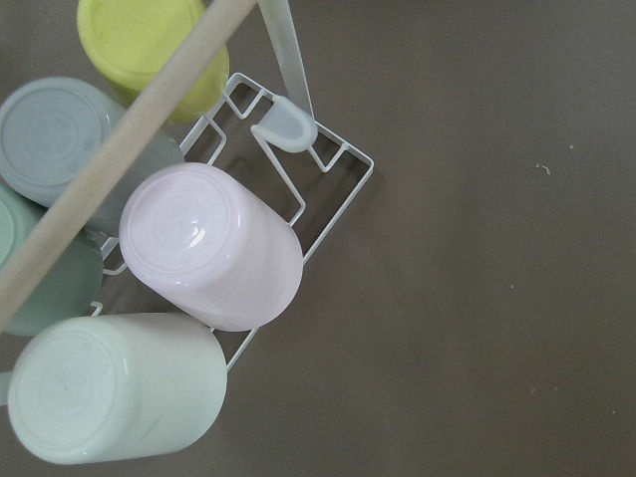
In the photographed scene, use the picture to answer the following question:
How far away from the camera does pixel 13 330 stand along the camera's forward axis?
0.754ft

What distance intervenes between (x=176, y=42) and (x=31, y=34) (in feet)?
0.851

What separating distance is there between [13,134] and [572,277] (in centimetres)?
34.8

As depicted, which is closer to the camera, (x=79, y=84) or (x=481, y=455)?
(x=79, y=84)

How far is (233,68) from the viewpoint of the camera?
37.1 cm

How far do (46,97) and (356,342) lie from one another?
0.239 meters

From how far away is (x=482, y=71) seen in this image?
0.359 m

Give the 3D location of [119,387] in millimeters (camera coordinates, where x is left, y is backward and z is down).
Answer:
(78, -181, 59)

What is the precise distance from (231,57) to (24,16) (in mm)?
182

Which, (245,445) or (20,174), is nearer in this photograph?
(20,174)

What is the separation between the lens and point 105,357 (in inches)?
7.25

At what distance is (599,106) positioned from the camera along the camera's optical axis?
1.145 feet

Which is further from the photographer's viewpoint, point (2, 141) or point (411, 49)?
point (411, 49)

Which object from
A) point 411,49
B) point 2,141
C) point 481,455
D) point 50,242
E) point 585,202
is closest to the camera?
point 50,242

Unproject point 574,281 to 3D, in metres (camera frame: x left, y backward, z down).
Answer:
(-0.183, -0.330, 0.031)

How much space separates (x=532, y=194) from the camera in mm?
342

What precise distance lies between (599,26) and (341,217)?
25.1cm

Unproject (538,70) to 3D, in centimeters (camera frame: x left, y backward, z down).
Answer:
(-17.0, -35.6, -12.9)

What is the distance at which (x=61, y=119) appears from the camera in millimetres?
201

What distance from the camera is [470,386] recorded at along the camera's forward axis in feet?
1.061

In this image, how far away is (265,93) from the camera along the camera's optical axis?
0.360 m

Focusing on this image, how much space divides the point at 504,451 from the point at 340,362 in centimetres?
12.6

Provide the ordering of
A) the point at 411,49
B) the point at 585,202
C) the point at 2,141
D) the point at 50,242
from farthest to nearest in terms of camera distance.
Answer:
the point at 411,49, the point at 585,202, the point at 2,141, the point at 50,242
